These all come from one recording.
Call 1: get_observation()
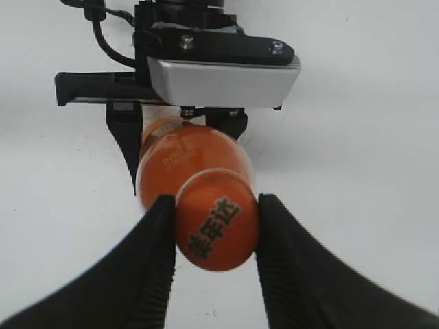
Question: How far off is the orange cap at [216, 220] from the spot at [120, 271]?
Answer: 0.037 m.

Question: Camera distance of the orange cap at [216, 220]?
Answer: 0.104 m.

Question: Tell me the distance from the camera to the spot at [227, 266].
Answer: 0.107 m.

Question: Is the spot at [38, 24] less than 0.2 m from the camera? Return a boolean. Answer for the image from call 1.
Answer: False

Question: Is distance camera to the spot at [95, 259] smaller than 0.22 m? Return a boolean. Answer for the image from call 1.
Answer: False

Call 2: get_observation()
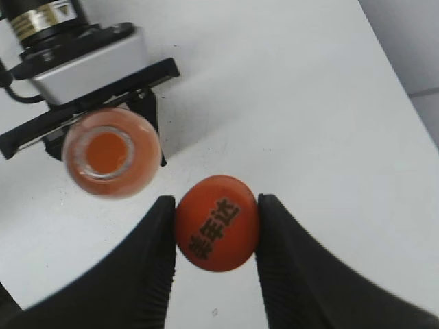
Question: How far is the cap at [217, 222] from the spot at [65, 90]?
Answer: 0.157 m.

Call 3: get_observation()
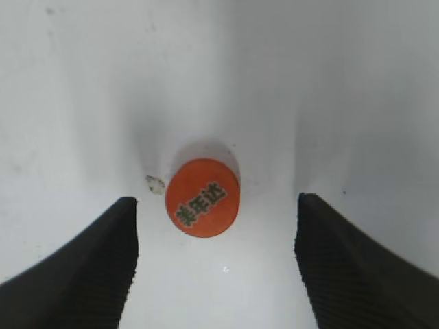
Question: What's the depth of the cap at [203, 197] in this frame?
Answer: 0.125 m.

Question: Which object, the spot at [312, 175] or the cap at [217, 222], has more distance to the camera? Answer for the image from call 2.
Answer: The spot at [312, 175].

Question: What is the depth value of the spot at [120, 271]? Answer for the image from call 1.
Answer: 0.074 m.

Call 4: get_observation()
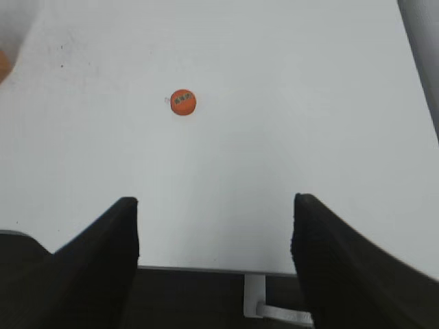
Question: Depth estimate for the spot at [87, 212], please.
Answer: 0.323 m.

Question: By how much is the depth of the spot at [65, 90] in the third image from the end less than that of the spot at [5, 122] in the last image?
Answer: 0.151 m.

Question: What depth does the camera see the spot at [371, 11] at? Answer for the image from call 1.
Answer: 0.373 m.

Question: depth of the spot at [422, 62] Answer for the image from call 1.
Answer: 0.397 m.

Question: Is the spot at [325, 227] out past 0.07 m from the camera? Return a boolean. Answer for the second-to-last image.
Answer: True

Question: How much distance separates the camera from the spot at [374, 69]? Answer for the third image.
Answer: 0.120 m.

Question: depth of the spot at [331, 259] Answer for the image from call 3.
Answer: 0.089 m.

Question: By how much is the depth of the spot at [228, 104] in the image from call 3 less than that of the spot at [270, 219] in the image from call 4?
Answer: 0.203 m.

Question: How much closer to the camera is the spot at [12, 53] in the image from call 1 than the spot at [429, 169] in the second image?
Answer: 0.172 m.

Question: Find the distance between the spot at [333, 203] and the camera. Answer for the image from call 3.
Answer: 0.135 m.

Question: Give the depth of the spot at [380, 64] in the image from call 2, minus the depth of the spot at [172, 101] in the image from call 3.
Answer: 0.329 m.

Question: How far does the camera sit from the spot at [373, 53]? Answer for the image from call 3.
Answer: 0.118 m.

